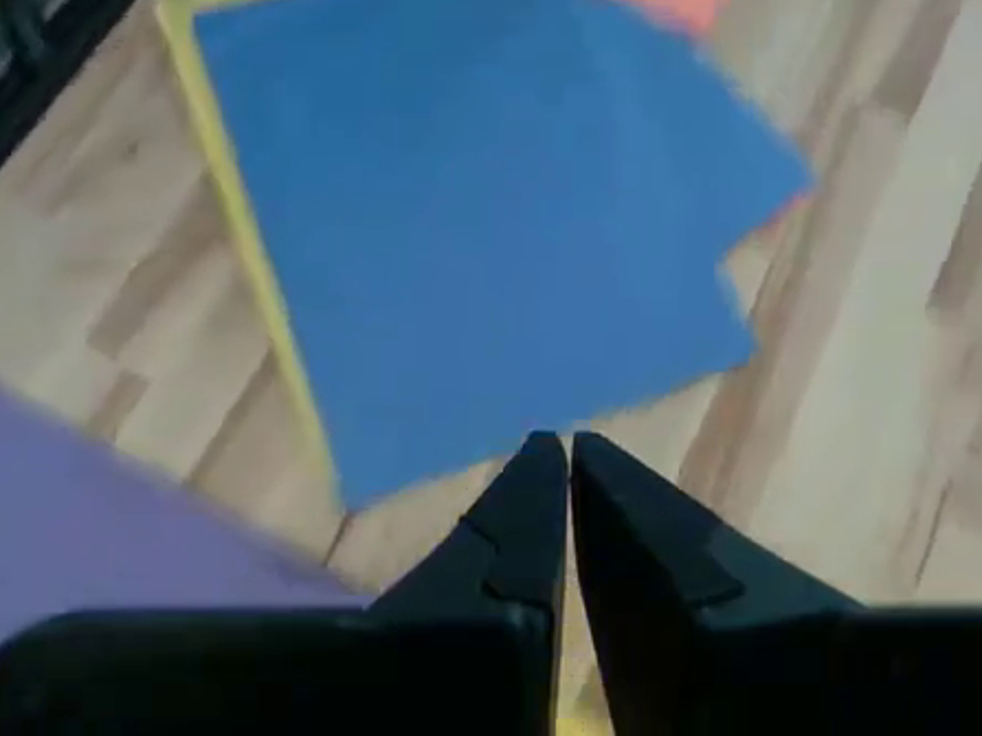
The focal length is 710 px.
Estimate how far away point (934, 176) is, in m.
0.427
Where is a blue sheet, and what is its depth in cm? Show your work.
Location: (499, 143)
Opposite edges: (273, 262), (751, 110)
Apparent size = √((751 − 273)² + (262 − 110)²) = 502 px
Real size ≈ 29.4 cm
Depth = focal length × real size / apparent size = 710 × 29.4 / 502 = 41.6 cm
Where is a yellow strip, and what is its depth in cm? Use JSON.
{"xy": [218, 143], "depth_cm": 40.3}
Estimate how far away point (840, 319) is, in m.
0.398
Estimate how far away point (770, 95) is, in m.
0.435
